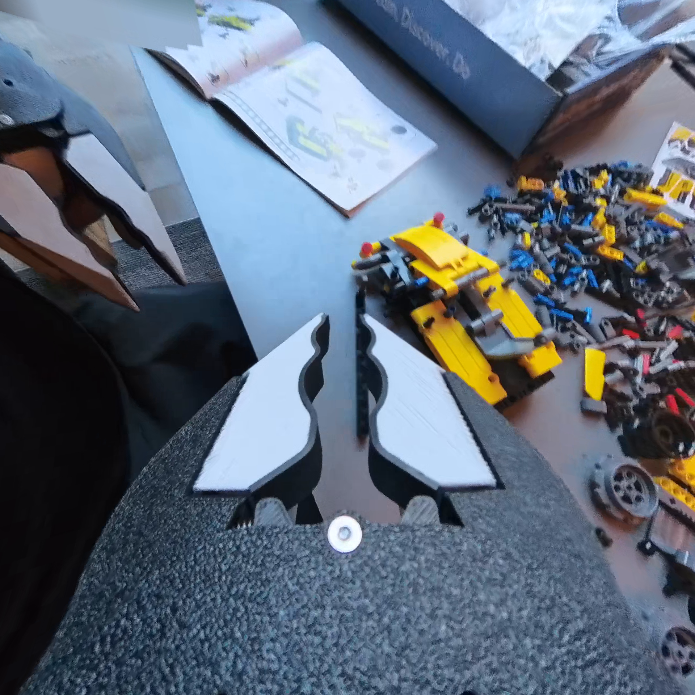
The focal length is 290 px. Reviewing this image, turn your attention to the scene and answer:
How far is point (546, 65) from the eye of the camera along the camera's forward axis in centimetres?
26.9

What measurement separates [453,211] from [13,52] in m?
0.30

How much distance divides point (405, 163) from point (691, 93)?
0.38m

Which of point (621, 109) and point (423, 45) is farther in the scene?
point (621, 109)

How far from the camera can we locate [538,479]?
0.214 ft

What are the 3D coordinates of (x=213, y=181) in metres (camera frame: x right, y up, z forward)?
(-0.113, 0.141, 0.247)

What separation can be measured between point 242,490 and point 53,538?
22.5 cm

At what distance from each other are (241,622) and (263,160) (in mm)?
304

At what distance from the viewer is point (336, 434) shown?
191mm

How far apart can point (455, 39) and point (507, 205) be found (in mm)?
152

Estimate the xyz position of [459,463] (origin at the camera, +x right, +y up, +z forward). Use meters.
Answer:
(0.026, -0.027, 0.068)

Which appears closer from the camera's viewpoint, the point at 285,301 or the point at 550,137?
the point at 285,301

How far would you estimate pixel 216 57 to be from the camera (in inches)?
10.71

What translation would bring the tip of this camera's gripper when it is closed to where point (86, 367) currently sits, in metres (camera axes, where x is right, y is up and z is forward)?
(-0.220, -0.031, 0.094)

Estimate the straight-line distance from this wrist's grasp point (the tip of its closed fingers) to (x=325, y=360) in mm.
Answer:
60

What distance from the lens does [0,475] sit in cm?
16.6

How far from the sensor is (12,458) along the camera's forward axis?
174 mm

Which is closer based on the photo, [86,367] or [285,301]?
[285,301]

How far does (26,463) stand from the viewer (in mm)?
179

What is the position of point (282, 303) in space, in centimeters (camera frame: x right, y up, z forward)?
(-4.8, 3.3, 21.7)

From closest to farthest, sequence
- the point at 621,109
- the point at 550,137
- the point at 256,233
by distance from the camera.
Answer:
the point at 256,233 → the point at 550,137 → the point at 621,109

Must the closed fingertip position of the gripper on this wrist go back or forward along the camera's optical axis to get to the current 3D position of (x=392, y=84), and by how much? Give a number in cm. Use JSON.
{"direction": "forward", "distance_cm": 15.0}

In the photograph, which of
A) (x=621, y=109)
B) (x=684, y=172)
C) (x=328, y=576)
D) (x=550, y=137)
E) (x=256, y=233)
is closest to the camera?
(x=328, y=576)

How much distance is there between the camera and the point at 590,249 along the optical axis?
0.25m

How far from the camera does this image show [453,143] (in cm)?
28.5

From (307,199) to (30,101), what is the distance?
0.17 meters

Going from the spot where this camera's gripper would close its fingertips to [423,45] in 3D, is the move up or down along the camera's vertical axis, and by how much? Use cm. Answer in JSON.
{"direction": "up", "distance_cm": 27.4}
